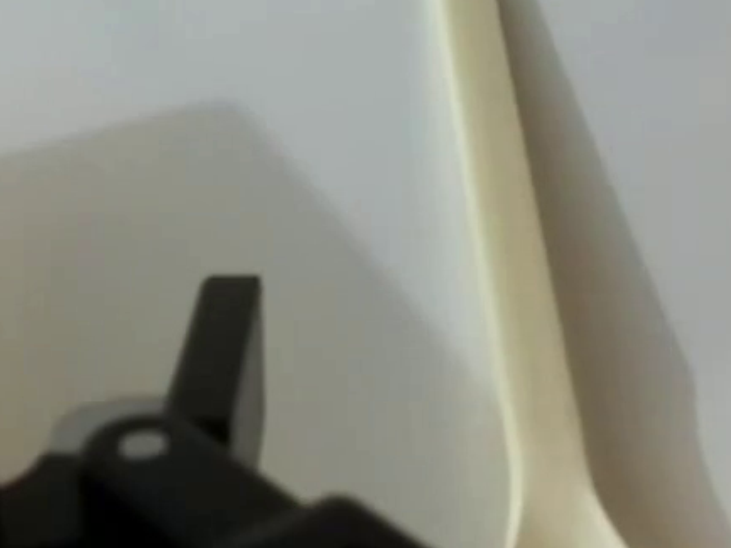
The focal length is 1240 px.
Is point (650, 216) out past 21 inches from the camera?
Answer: Nope.
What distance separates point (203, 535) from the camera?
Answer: 9.9 centimeters.
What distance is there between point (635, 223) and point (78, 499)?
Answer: 13.2 centimeters.
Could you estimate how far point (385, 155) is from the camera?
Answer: 21.4 centimeters.
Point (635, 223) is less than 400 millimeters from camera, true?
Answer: Yep.
